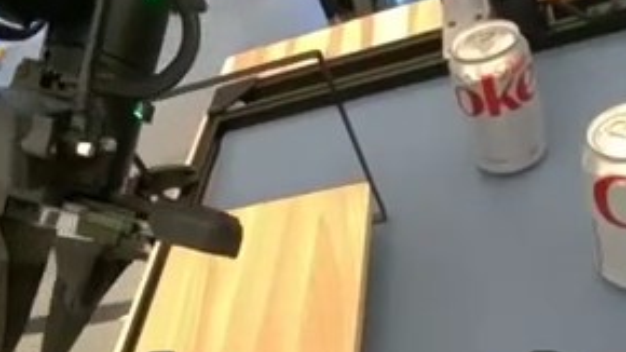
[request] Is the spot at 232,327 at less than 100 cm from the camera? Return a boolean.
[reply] true
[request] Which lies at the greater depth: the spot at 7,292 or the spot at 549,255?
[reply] the spot at 549,255
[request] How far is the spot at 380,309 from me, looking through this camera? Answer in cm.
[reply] 56.0 cm
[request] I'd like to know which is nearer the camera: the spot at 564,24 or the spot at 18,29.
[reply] the spot at 18,29
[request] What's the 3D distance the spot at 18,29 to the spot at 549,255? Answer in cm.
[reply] 40.3 cm
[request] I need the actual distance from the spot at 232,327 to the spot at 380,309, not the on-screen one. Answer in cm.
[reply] 12.1 cm
